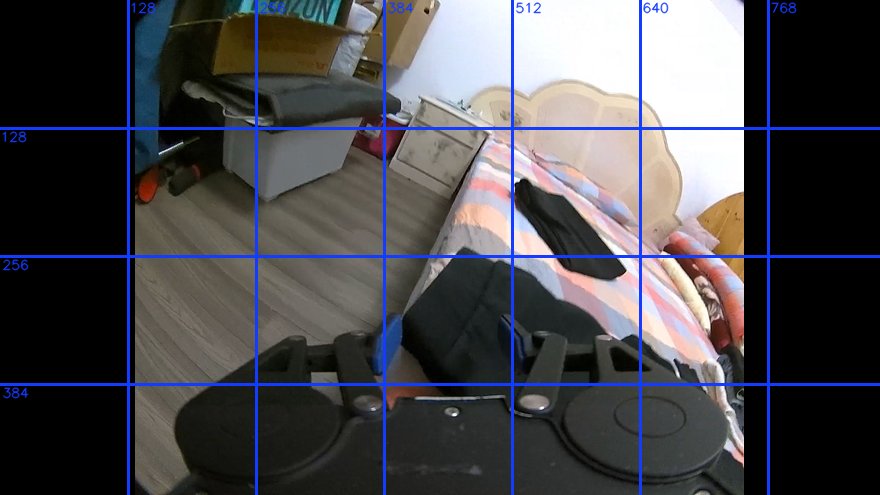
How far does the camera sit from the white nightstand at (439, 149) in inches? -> 54.2 inches
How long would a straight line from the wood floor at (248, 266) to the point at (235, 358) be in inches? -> 10.5 inches
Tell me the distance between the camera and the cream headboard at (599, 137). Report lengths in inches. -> 58.9 inches
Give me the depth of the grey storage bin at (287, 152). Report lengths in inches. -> 30.2 inches
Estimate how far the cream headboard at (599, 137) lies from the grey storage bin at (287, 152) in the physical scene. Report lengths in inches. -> 66.7 inches
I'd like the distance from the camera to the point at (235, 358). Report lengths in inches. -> 16.6 inches
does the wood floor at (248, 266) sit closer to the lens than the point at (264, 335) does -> no
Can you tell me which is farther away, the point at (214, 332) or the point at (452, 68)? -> the point at (452, 68)
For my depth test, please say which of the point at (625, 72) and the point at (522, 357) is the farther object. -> the point at (625, 72)
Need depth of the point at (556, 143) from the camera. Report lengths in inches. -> 62.6 inches
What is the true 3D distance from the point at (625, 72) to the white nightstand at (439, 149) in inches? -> 51.1 inches
